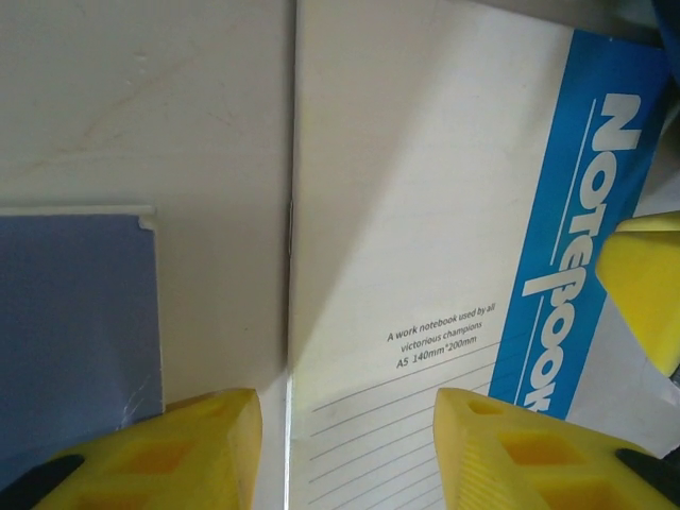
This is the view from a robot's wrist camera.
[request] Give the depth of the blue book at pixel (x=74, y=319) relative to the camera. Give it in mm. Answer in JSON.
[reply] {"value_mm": 67}
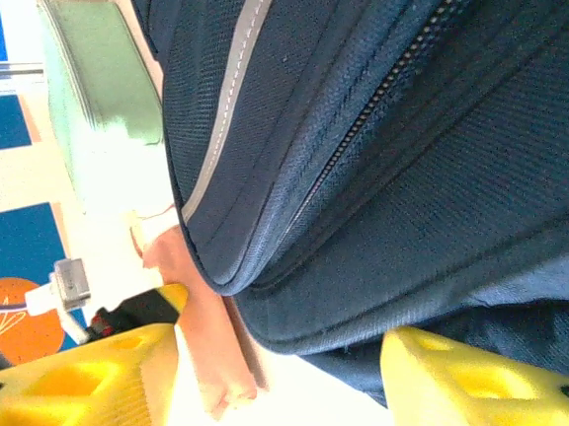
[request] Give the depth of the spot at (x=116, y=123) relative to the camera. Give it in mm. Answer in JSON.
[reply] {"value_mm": 436}
